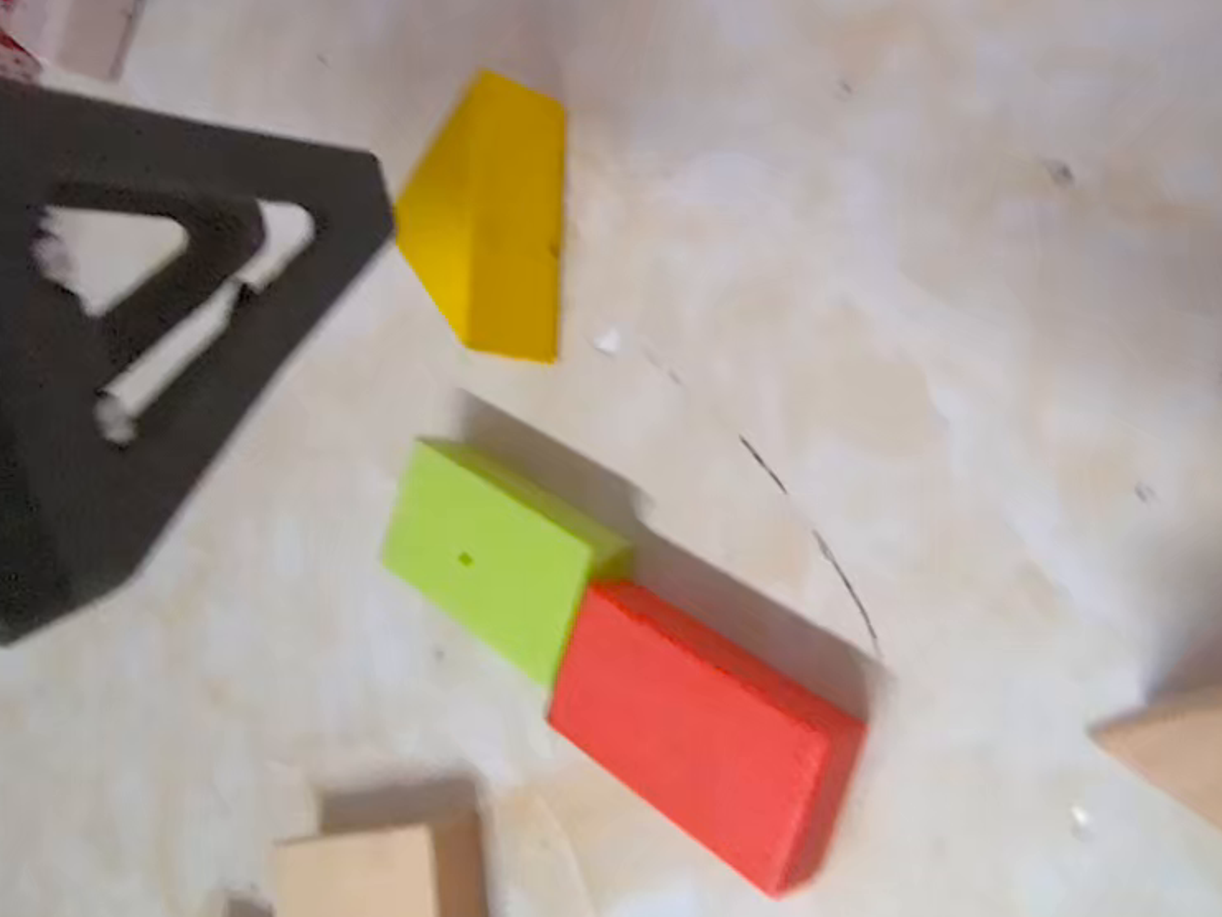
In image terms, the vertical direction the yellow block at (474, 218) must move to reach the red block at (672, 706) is down.
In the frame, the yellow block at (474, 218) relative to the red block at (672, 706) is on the left.
